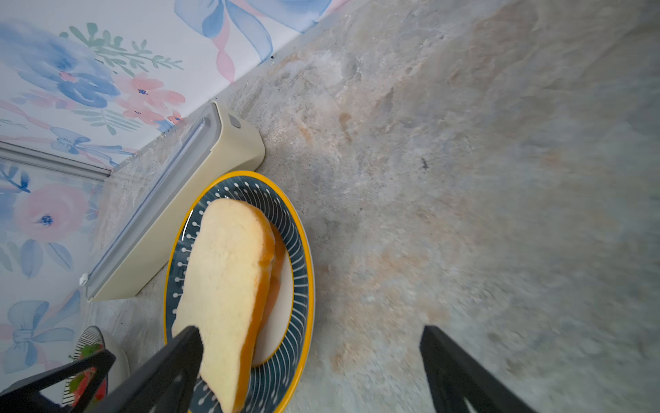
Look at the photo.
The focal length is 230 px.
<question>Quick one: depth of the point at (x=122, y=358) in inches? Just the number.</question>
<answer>13.7</answer>
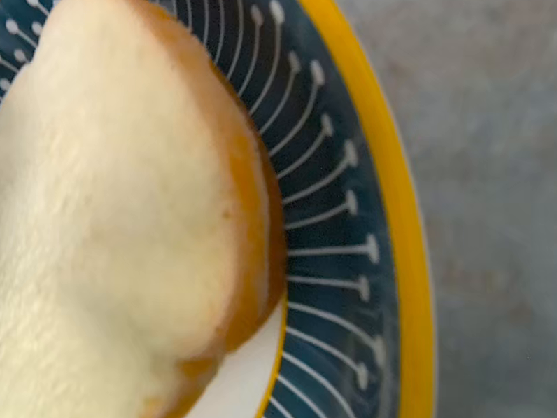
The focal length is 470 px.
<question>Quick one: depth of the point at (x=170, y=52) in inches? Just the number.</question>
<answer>4.2</answer>
